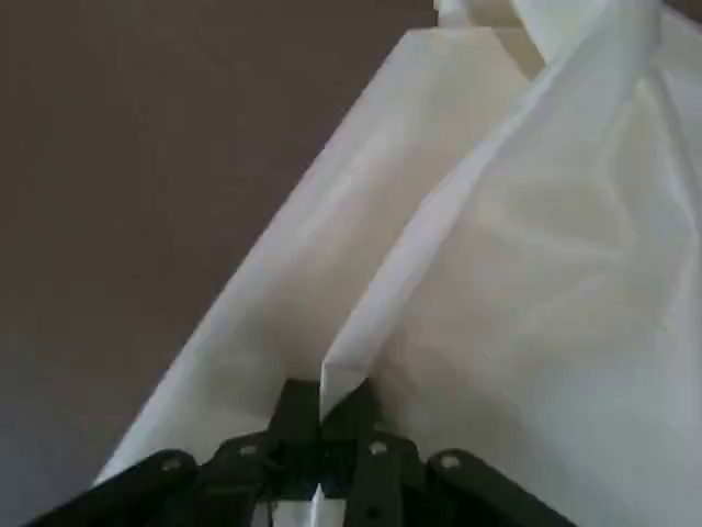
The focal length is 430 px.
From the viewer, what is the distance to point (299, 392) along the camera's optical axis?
13.3cm

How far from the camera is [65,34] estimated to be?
0.20 m

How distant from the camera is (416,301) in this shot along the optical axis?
0.539ft

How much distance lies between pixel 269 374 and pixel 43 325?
0.12 meters

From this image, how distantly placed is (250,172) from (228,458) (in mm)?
122

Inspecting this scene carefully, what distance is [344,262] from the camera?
0.534ft

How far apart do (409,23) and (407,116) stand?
0.04 metres

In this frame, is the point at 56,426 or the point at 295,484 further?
the point at 56,426

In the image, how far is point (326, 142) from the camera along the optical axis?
180 millimetres

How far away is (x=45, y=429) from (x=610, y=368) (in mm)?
240

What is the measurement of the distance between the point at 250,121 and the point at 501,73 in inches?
4.19

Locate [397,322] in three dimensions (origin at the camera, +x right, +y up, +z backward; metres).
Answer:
(0.016, -0.021, -0.162)

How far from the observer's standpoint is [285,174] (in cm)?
18.2

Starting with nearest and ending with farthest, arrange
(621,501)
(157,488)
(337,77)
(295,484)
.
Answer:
1. (157,488)
2. (295,484)
3. (621,501)
4. (337,77)

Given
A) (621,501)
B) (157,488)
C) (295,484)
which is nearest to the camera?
(157,488)

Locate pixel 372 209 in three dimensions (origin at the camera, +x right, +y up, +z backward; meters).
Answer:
(0.007, 0.023, -0.165)

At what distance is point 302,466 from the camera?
0.359 feet

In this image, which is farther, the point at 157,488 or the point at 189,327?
the point at 189,327

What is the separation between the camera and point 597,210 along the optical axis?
158mm

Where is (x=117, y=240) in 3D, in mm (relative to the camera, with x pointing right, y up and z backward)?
(-107, 12, -191)

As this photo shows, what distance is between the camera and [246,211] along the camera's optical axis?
0.18 m

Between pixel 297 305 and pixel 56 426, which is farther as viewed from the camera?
pixel 56 426

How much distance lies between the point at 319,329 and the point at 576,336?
0.317 ft
